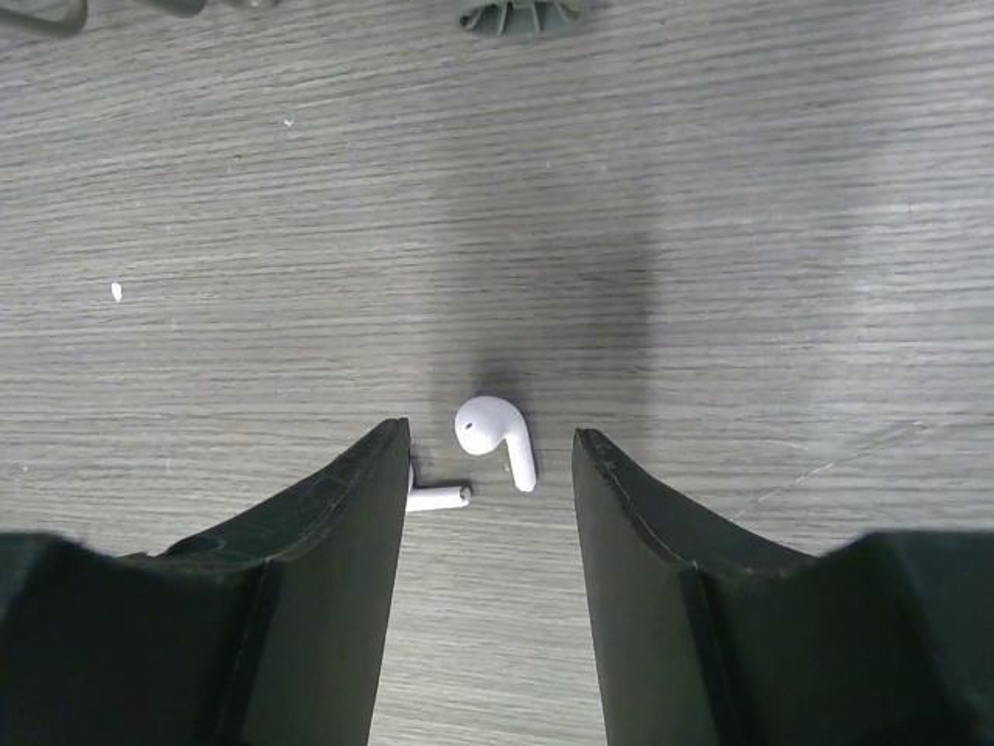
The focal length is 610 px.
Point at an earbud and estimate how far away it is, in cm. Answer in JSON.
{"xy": [488, 420], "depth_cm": 16.1}
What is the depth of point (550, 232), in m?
0.151
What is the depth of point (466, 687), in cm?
20.7
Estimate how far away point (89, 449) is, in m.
0.212
